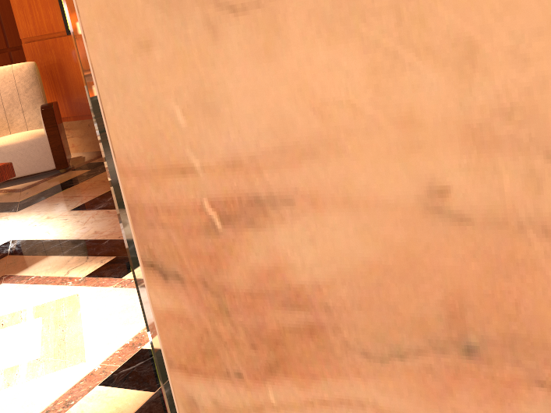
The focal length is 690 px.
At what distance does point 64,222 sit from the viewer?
4.49 m

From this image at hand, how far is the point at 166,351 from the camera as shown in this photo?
0.32 meters

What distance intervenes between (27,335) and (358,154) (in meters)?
2.92

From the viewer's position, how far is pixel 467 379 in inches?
10.1

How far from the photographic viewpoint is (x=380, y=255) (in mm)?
255

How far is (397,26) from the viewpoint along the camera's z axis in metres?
0.22

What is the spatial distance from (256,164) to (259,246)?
0.04 meters

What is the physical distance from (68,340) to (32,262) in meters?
1.16

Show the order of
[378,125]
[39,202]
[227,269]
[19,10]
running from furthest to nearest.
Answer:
[19,10]
[39,202]
[227,269]
[378,125]

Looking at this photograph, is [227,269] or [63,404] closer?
[227,269]

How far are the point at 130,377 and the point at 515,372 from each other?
2304 mm

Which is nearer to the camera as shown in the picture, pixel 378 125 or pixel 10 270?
pixel 378 125

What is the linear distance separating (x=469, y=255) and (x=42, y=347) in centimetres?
277

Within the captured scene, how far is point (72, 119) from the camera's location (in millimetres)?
6748

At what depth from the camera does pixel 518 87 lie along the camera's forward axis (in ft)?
0.69

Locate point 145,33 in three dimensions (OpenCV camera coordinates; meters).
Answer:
(-0.05, -0.07, 0.27)

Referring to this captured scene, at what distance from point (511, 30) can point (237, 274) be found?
5.8 inches

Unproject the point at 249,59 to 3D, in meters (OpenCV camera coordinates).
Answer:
(-0.01, -0.05, 0.25)

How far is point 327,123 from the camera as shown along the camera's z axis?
0.81 feet

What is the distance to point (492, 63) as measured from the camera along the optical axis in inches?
8.4

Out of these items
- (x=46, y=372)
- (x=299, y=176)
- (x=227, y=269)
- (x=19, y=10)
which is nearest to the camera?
(x=299, y=176)

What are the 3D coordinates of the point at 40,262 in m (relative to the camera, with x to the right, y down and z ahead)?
(-1.26, 0.30, 3.81)

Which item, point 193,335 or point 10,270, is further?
point 10,270
